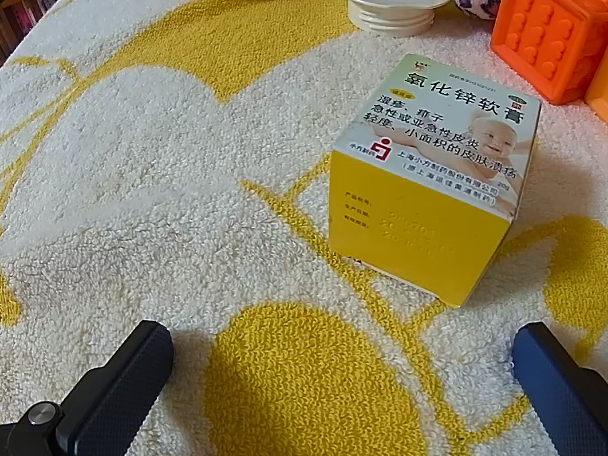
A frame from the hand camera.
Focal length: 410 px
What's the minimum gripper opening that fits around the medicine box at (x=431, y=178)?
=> Approximately 44 millimetres
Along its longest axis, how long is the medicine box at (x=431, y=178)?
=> Approximately 63 millimetres
